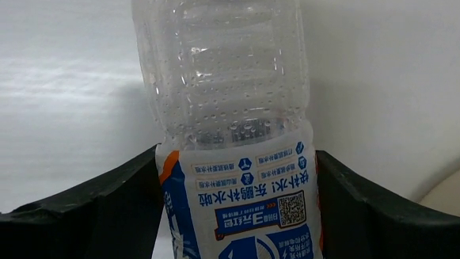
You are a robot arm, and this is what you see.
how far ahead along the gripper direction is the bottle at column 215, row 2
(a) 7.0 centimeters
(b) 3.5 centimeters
(b) 3.5 centimeters
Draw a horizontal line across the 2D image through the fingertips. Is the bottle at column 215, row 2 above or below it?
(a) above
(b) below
(a) above
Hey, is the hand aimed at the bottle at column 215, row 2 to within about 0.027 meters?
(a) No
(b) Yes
(a) No
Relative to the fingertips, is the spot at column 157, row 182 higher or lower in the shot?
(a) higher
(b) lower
(b) lower
